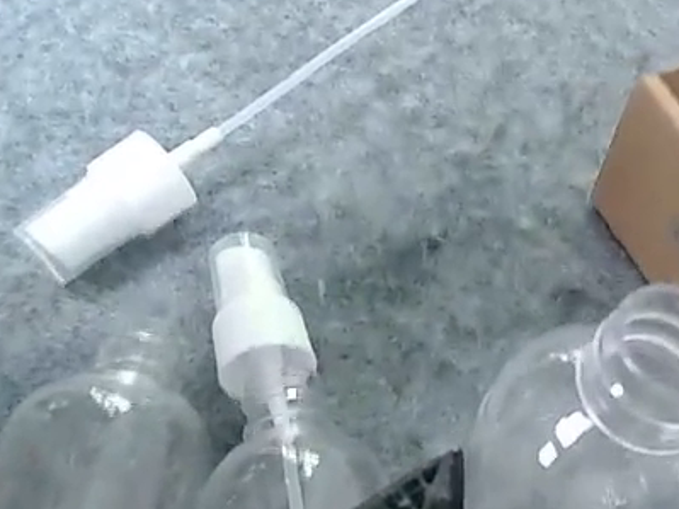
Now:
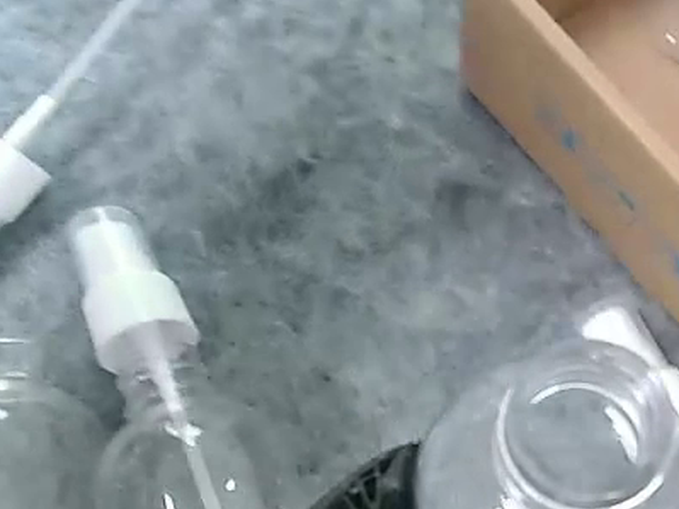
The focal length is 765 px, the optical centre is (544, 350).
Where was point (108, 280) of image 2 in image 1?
[241, 301]
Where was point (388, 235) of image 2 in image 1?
[501, 322]
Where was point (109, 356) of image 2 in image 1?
[229, 374]
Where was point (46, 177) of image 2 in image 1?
[193, 201]
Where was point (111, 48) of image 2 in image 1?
[276, 105]
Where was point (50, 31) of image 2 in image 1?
[223, 80]
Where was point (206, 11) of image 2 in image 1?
[368, 93]
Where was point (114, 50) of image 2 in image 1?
[278, 107]
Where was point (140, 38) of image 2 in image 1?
[303, 102]
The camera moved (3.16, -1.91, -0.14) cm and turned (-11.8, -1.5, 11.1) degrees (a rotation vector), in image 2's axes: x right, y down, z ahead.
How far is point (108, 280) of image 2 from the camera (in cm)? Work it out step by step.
In image 1: (241, 301)
Lens distortion: small
With the camera's turn undone = (241, 301) rotated by (11.8, 1.5, -11.1) degrees = (237, 200)
Disparity in x = 237 - 108 = 129 px
Pixels from centre = 237 - 544 = -307 px
Depth = (focal length * move right - pixels from centre * move ahead) / disparity = (765 * 3.16 - (-307) * (-0.14)) / 129 = (2417.4 - 42.98) / 129 = 2374.42 / 129 = 18.4 cm
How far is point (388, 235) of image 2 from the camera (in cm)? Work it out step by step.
In image 1: (501, 322)
Lens distortion: small
With the camera's turn undone = (501, 322) rotated by (11.8, 1.5, -11.1) degrees = (500, 169)
Disparity in x = 500 - 388 = 112 px
Pixels from centre = 500 - 544 = -44 px
Depth = (focal length * move right - pixels from centre * move ahead) / disparity = (765 * 3.16 - (-44) * (-0.14)) / 112 = (2417.4 - 6.16) / 112 = 2411.24 / 112 = 21.5 cm
